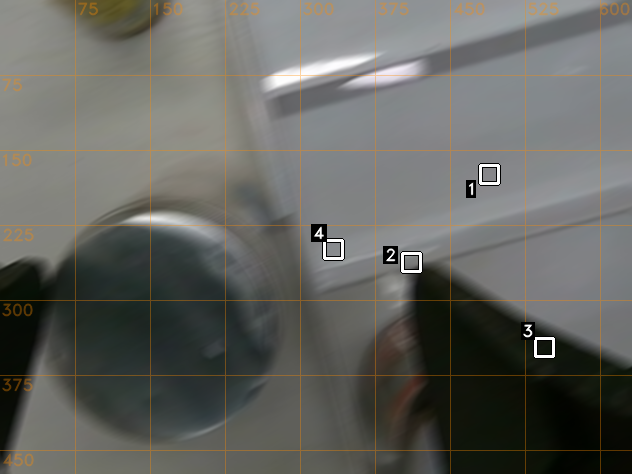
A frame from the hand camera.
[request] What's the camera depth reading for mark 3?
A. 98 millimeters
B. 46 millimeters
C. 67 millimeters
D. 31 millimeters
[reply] A. 98 millimeters
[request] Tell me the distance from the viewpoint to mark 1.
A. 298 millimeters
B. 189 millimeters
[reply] A. 298 millimeters
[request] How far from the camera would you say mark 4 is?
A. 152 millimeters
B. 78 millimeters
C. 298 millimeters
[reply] C. 298 millimeters
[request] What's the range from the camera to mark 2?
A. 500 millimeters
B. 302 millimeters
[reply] B. 302 millimeters
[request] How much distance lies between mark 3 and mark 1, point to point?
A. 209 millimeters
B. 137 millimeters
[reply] A. 209 millimeters
